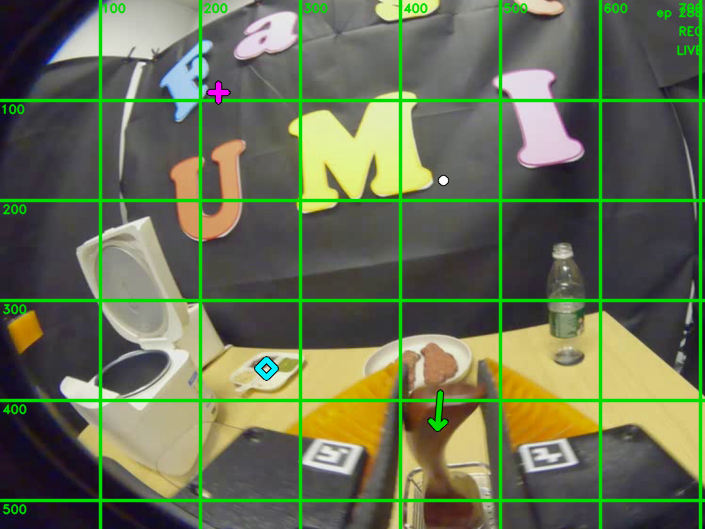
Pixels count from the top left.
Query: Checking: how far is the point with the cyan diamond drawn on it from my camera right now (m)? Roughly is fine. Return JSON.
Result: {"estimate_m": 0.63}
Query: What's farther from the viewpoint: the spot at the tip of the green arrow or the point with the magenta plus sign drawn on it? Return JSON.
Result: {"estimate": "point with the magenta plus sign drawn on it"}
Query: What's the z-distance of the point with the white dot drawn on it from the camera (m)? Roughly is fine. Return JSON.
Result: {"estimate_m": 0.64}
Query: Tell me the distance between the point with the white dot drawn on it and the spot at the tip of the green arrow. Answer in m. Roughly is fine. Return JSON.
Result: {"estimate_m": 0.63}
